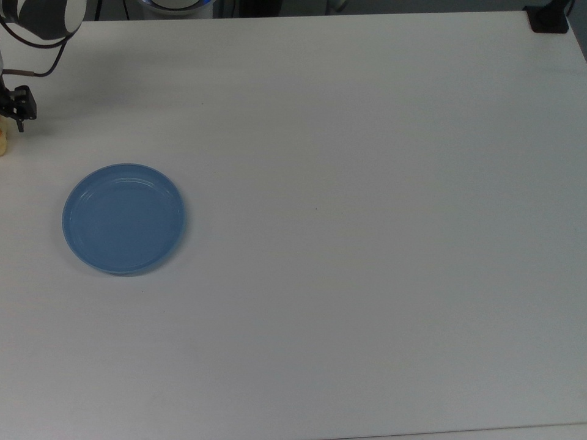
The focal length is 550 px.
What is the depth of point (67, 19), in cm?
70.1
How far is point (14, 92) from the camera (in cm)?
85.0
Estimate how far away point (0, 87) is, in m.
0.807
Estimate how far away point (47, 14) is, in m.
0.685
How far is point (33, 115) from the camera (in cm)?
89.0
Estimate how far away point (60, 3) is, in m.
0.683
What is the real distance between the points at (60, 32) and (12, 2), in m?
0.066
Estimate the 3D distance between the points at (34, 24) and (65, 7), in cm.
4.9
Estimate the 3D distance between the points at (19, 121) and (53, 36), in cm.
22.9
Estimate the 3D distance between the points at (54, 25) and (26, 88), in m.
0.187
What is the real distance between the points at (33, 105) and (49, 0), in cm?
25.7
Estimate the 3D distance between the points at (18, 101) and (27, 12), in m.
0.201
